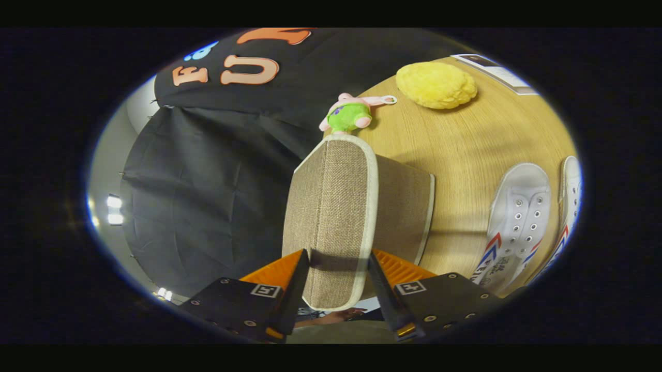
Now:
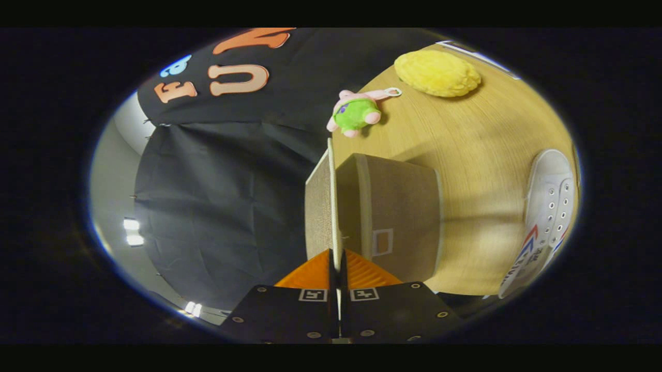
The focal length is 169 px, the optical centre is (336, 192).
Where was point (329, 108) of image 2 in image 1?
[325, 108]
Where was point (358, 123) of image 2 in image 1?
[348, 126]
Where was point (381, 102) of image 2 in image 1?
[376, 108]
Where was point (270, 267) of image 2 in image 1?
[241, 258]
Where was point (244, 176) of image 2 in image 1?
[232, 165]
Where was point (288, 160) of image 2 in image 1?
[276, 154]
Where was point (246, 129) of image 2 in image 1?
[242, 118]
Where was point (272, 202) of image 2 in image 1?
[254, 193]
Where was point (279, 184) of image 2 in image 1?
[263, 176]
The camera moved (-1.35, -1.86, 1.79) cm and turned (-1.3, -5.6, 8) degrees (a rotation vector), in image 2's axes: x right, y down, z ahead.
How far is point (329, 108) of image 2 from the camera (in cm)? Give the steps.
Same point in image 1: (325, 108)
Lens distortion: too large to triangulate
Depth by eye ≈ 76.4 cm
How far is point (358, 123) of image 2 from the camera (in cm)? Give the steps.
Same point in image 1: (348, 126)
Lens distortion: too large to triangulate
Depth by eye ≈ 40.6 cm
